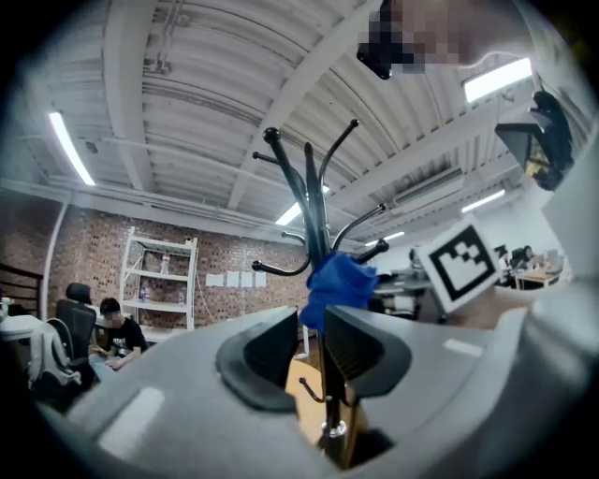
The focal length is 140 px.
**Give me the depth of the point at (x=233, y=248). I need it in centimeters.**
Approximately 241.6 cm.

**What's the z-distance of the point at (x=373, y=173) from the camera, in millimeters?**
I'd say 1854 mm.

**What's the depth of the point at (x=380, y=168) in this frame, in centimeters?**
Roughly 177.5 cm from the viewpoint.

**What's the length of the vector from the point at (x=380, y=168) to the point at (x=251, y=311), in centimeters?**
Straight line: 308.7 cm.

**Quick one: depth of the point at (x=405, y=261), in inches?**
The point at (x=405, y=261) sits about 140.9 in away.

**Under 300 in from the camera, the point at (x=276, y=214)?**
Yep.

